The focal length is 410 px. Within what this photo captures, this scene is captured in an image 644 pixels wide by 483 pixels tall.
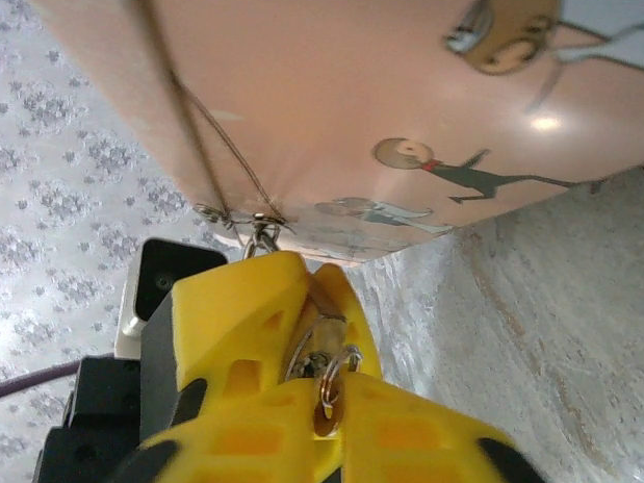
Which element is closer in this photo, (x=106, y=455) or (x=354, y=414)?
(x=354, y=414)

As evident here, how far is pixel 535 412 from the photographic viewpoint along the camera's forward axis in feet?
0.528

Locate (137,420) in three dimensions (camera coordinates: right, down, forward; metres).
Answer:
(-0.061, 0.060, 0.134)

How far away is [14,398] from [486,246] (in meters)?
0.668

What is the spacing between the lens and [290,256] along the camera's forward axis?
0.108 meters

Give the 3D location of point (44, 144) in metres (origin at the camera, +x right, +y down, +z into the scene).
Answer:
(-0.341, -0.120, 0.496)

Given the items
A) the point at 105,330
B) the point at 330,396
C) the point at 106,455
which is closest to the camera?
the point at 330,396

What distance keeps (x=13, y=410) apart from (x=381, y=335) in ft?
1.801

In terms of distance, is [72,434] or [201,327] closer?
[201,327]

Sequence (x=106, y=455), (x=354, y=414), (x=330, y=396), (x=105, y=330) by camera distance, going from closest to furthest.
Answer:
(x=354, y=414) < (x=330, y=396) < (x=106, y=455) < (x=105, y=330)

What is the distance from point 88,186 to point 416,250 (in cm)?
43.9

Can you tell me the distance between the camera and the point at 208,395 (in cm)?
9.4

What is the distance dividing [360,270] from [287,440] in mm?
379

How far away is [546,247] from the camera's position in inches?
5.89

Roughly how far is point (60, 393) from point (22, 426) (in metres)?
0.076

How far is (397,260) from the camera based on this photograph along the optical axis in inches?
12.49

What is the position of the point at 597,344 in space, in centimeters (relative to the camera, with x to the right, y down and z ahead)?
(8.9, 3.3, 12.9)

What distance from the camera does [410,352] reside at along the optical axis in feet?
0.992

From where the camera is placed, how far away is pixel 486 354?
19.6 centimetres

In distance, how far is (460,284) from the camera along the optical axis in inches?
8.60

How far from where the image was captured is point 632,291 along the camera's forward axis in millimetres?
115

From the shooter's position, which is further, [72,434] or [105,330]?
[105,330]

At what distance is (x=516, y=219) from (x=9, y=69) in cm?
57.2
